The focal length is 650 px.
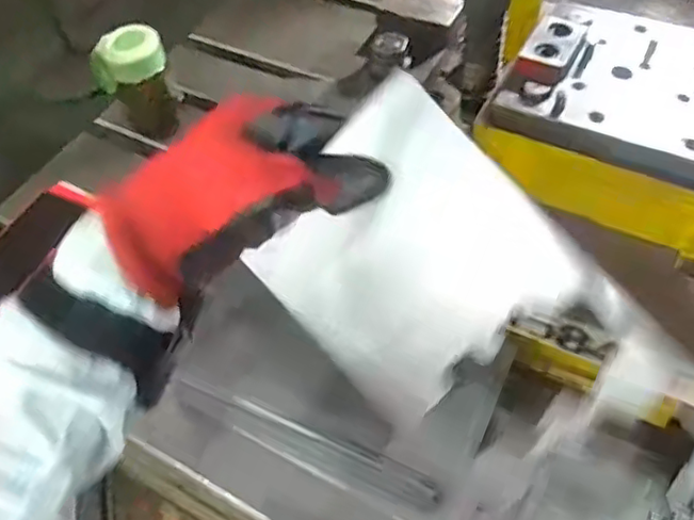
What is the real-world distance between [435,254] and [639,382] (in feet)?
0.399

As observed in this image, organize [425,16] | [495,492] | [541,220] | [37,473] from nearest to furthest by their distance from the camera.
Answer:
1. [37,473]
2. [541,220]
3. [495,492]
4. [425,16]

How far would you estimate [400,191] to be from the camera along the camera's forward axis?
309mm

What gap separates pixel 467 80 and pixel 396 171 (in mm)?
328

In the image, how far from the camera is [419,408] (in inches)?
13.16

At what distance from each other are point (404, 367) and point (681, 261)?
29.0cm

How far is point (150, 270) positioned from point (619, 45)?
44.4cm

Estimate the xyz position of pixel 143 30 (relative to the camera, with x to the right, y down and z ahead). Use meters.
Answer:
(-0.237, -0.267, 0.758)

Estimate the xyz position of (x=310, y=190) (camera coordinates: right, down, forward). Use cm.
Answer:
(-1.6, -3.1, 28.5)

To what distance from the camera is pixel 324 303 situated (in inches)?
12.99

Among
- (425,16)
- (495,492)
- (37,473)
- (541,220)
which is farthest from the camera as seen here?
(425,16)

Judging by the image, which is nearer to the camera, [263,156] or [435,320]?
[263,156]

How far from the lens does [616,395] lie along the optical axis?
32.6cm

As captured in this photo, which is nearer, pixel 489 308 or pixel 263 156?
pixel 263 156

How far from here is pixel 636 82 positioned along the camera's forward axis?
51.4cm

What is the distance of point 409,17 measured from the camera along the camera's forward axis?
26.20 inches

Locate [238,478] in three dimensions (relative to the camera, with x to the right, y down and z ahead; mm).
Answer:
(-103, 208, 619)

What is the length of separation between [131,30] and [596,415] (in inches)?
25.97

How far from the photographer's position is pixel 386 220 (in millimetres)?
314

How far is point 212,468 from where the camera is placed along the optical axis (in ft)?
2.002

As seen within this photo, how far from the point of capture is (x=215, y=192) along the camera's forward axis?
27.7 cm

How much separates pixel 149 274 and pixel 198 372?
28.3 cm

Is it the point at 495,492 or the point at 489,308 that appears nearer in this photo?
the point at 489,308
